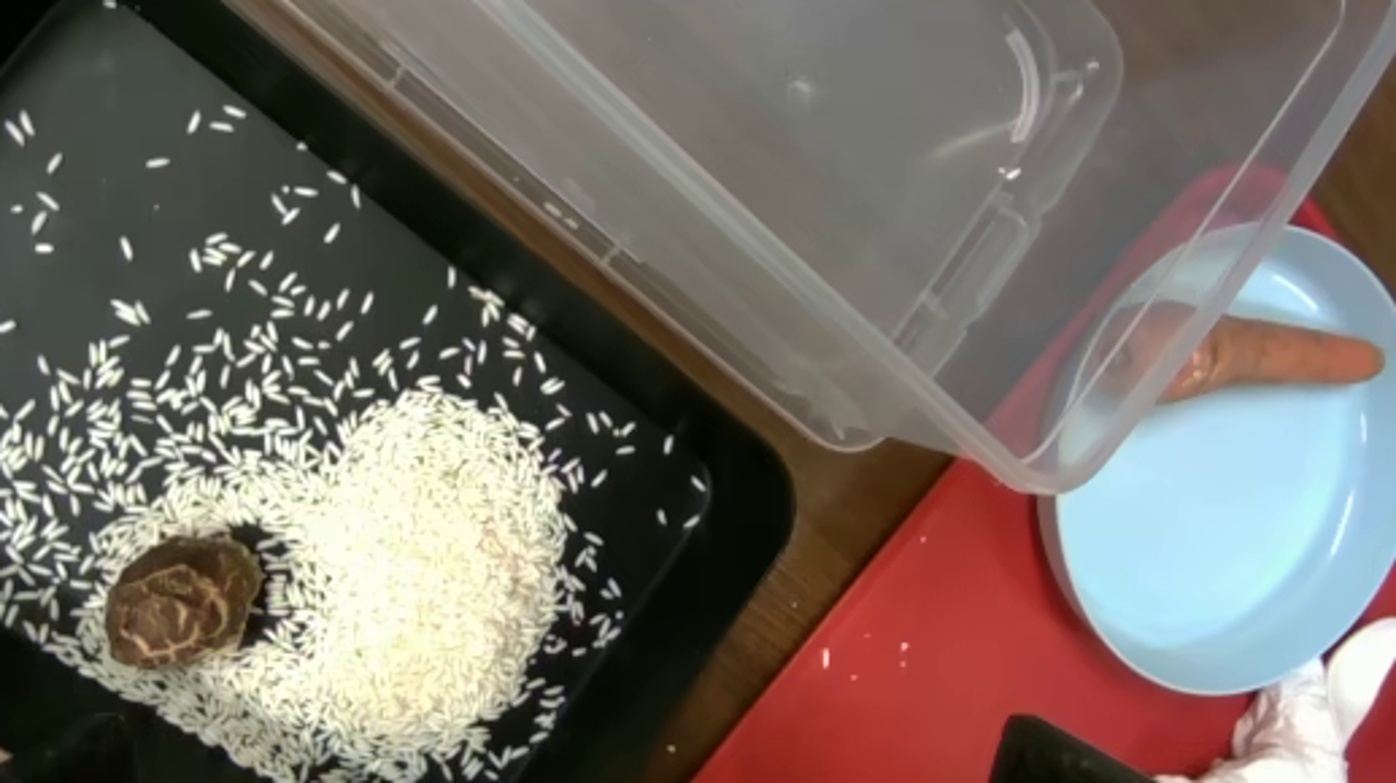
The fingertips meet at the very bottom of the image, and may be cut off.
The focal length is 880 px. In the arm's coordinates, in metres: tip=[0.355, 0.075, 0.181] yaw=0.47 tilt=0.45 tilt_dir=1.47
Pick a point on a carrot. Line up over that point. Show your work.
Carrot: pixel (1256, 352)
Going straight down, the gripper lands at: (418, 509)
Error right in the image ≈ 0.305 m
Error up in the image ≈ 0.054 m
Image right, in the arm's axes = (cos(yaw), sin(yaw)) = (cos(0.47), sin(0.47)) = (0.892, 0.453)
Image up, in the arm's axes = (-sin(yaw), cos(yaw)) = (-0.453, 0.892)
Move = error right · image right + error up · image up = 0.305 · (0.892, 0.453) + 0.054 · (-0.453, 0.892) = (0.248, 0.186) m
New position = tip + move = (0.355, 0.075) + (0.248, 0.186) = (0.603, 0.261) m
Length of the move = √(0.248² + 0.186²) = 0.310 m
Lined up before moving (within 0.02 m)? 0.310 ≥ 0.02, so no
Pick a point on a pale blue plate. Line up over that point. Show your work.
Pale blue plate: pixel (1227, 541)
Going straight down, the gripper lands at: (418, 509)
Error right in the image ≈ 0.335 m
Error up in the image ≈ -0.024 m
Image right, in the arm's axes = (cos(yaw), sin(yaw)) = (cos(0.47), sin(0.47)) = (0.892, 0.453)
Image up, in the arm's axes = (-sin(yaw), cos(yaw)) = (-0.453, 0.892)
Move = error right · image right + error up · image up = 0.335 · (0.892, 0.453) + (-0.024) · (-0.453, 0.892) = (0.310, 0.130) m
New position = tip + move = (0.355, 0.075) + (0.310, 0.130) = (0.665, 0.205) m
Length of the move = √(0.310² + 0.130²) = 0.336 m
Lined up before moving (within 0.02 m)? 0.336 ≥ 0.02, so no
